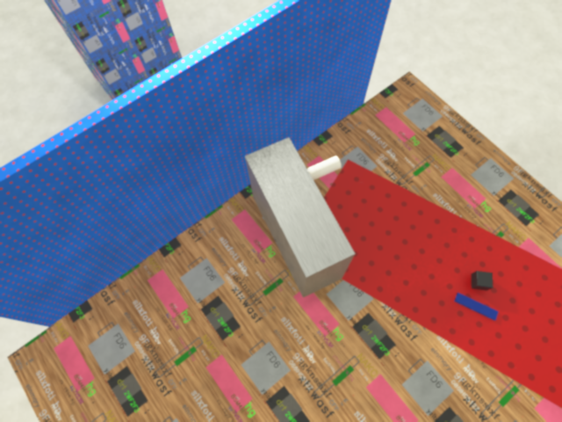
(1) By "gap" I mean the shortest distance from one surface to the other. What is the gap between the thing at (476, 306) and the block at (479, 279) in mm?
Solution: about 18 millimeters
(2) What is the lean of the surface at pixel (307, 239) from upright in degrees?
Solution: about 90°
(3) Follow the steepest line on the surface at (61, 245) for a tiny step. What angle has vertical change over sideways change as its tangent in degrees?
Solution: about 90°
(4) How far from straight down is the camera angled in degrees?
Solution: about 22°
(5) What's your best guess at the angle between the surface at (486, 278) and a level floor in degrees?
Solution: about 0°
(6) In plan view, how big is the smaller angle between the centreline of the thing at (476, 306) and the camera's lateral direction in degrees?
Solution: about 27°
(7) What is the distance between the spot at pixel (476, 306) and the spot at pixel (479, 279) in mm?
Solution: about 47 millimeters
